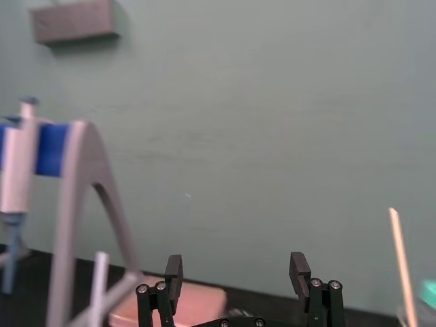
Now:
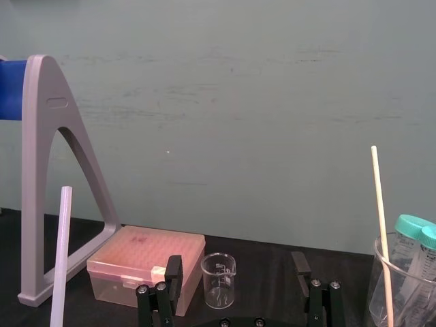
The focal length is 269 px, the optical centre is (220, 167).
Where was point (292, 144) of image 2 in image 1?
[311, 189]
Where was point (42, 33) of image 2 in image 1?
[80, 85]
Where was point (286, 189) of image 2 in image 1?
[306, 234]
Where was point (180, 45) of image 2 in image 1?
[203, 95]
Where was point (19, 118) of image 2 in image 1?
[57, 176]
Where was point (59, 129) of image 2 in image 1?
[92, 184]
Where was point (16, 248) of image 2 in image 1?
[43, 293]
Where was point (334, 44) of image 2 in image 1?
[351, 95]
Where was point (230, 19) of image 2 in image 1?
[250, 73]
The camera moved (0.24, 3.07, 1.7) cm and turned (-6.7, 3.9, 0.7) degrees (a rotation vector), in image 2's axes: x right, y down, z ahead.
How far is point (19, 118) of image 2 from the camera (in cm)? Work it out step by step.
In image 1: (57, 176)
Lens distortion: small
With the camera's turn undone = (57, 176) rotated by (6.7, -3.9, -0.7) degrees = (30, 146)
Disparity in y = 146 - 118 = 28 px
Pixels from centre = 146 - 167 = -21 px
Depth = (focal length * move down - pixels from centre * move ahead) / disparity = (269 * 3.07 - (-21) * 1.7) / 28 = (825.83 - (-35.7)) / 28 = 861.53 / 28 = 30.8 cm
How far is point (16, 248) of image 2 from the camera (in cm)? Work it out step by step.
In image 1: (43, 293)
Lens distortion: small
With the camera's turn undone = (43, 293) rotated by (6.7, -3.9, -0.7) degrees = (26, 264)
Disparity in y = 264 - 248 = 16 px
Pixels from centre = 264 - 167 = 97 px
Depth = (focal length * move down - pixels from centre * move ahead) / disparity = (269 * 3.07 - 97 * 1.7) / 16 = (825.83 - 164.9) / 16 = 660.93 / 16 = 41.3 cm
